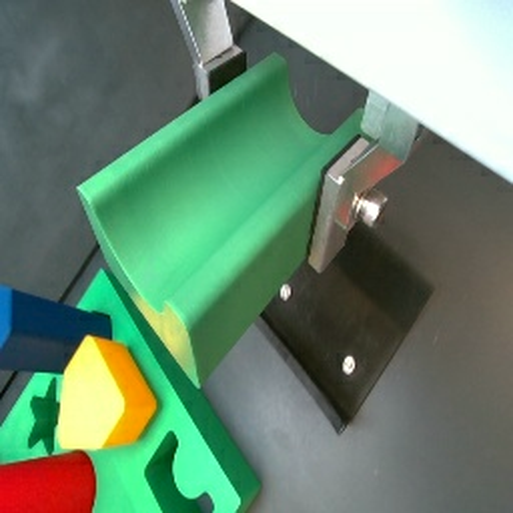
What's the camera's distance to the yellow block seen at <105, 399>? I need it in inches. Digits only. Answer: 9.4
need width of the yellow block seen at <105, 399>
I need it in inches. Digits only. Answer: 2.7
